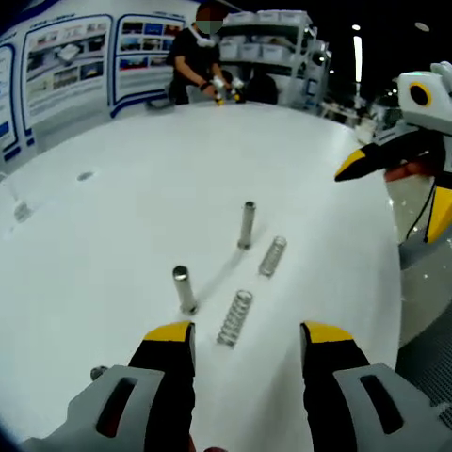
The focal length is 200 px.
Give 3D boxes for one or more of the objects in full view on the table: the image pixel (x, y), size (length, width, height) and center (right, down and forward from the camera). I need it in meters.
- silver metal pin: [188, 303]; [0.015, 0.010, 0.058]; [-0.032, 0.054, 0.149] m
- silver metal pin: [244, 242]; [0.013, 0.011, 0.057]; [0.021, 0.002, 0.212] m

